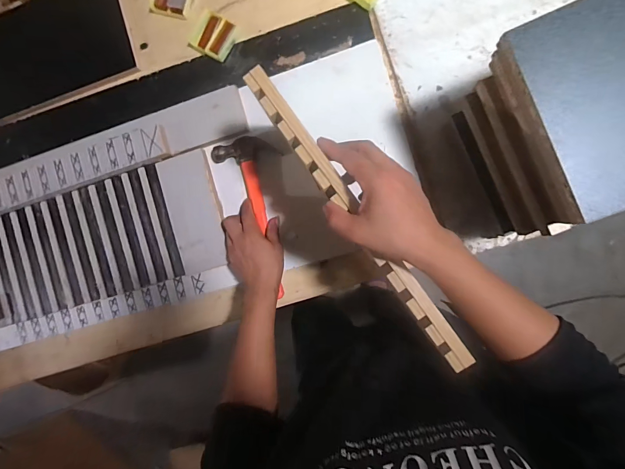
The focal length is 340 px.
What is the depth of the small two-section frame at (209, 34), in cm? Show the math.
Opposite edges: (223, 17), (203, 54)
Real size ≈ 7.0 cm
Size in pixels = √((223 - 203)² + (54 - 17)²) = 42 px
Distance from the camera = focal length × real size / size in pixels = 340 × 7.0 / 42 = 56.7 cm
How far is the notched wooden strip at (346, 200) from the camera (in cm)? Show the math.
Opposite edges: (249, 70), (464, 367)
Real size ≈ 36.5 cm
Size in pixels = √((464 - 249)² + (367 - 70)²) = 367 px
Distance from the camera = focal length × real size / size in pixels = 340 × 36.5 / 367 = 33.8 cm
